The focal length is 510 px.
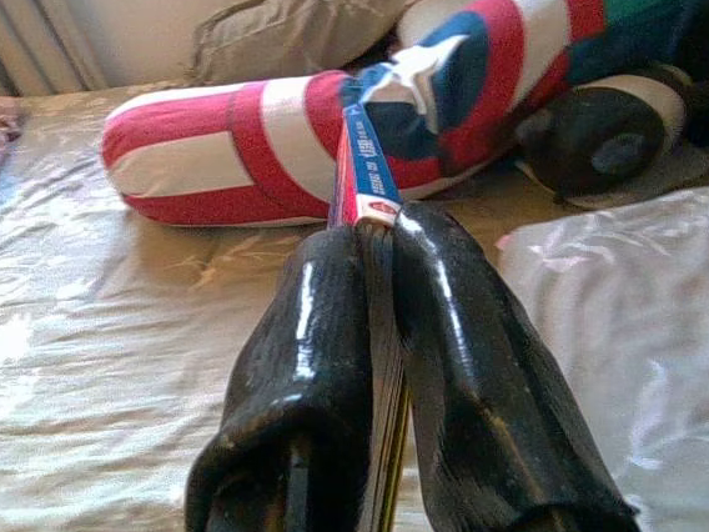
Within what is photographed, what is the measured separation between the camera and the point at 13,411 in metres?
0.570

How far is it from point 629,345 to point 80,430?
1.806ft

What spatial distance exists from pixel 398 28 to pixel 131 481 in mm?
1031

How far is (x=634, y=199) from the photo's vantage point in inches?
26.59

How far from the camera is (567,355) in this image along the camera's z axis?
45.1 centimetres

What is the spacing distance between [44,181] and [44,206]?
107 millimetres

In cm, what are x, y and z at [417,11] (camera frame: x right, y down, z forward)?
(13.5, -55.0, 106.1)

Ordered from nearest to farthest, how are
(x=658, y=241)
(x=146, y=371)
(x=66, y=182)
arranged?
1. (x=658, y=241)
2. (x=146, y=371)
3. (x=66, y=182)

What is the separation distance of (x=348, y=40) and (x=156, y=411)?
3.110ft

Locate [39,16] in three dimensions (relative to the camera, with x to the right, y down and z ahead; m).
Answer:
(-0.812, -0.642, 1.272)

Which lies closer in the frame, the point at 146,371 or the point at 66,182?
the point at 146,371

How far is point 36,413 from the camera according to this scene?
0.564 m

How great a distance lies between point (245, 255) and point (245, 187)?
0.355 ft

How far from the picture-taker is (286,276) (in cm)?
7.7

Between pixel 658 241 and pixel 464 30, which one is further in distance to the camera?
pixel 464 30

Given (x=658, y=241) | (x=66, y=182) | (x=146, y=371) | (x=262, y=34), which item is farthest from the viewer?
(x=262, y=34)

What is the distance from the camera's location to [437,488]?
67 millimetres

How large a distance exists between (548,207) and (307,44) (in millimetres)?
734

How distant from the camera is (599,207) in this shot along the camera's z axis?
688mm

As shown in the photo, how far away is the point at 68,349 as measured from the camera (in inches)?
25.11

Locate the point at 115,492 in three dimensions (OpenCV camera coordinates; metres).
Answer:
(-0.226, 0.214, 0.479)

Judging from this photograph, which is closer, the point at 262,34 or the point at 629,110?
the point at 629,110

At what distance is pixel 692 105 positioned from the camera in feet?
2.219
